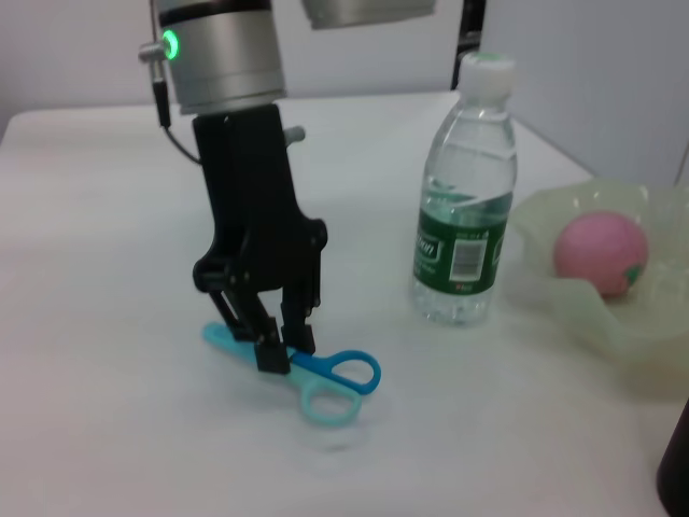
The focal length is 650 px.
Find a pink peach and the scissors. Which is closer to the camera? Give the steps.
Pink peach: at (602, 253), depth ≈ 46.0 cm
Scissors: at (336, 386), depth ≈ 39.1 cm
Compare the depths: 39.1 < 46.0
Closer: scissors
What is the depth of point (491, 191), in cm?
40.0
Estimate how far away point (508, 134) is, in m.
0.395
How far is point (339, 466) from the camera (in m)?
0.350
